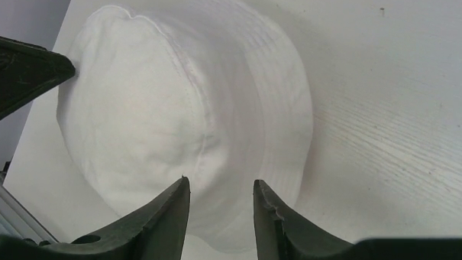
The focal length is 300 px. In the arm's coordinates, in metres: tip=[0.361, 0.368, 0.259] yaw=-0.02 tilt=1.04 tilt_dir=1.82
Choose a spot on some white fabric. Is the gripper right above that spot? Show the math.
White fabric: at (192, 91)
Spot straight below the gripper: (307, 184)
Gap right in the image: about -0.026 m
Gap up in the image: about 0.055 m
Image right, in the arm's axes = (cos(yaw), sin(yaw)) = (cos(-0.02), sin(-0.02)) = (1.000, -0.020)
Image up, in the arm's axes = (-sin(yaw), cos(yaw)) = (0.020, 1.000)
Move = gap right * image right + gap up * image up = -0.026 * (1.000, -0.020) + 0.055 * (0.020, 1.000) = (-0.025, 0.056) m
New position = tip + move = (0.361, 0.368) + (-0.025, 0.056) = (0.336, 0.424) m
Length of the move = sqrt((-0.025)^2 + 0.056^2) = 0.061 m
Lined up (within 0.02 m)? 0.061 >= 0.02, so no
